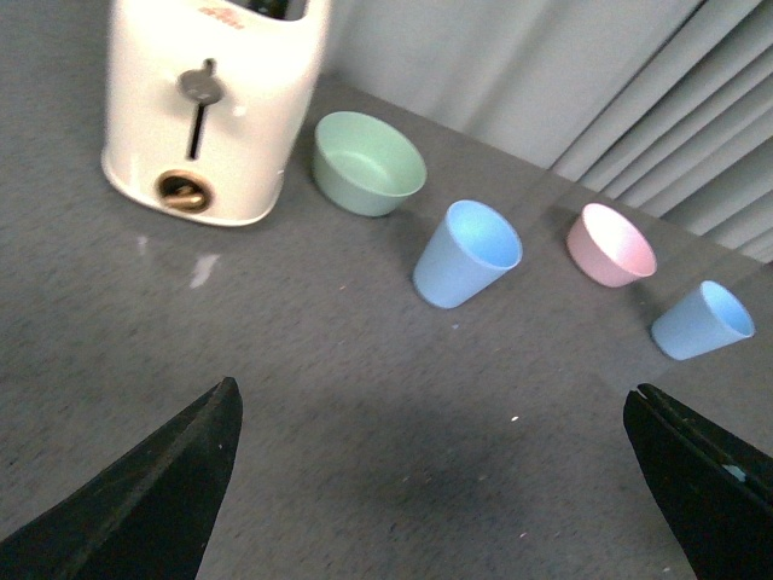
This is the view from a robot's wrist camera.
**Question:** to get to the white toaster, which way does the gripper go and how far on each axis
Report lengths in cm. Just the number. Positive means left and down and forward.
**Answer:** +10.6, -4.2, +21.3

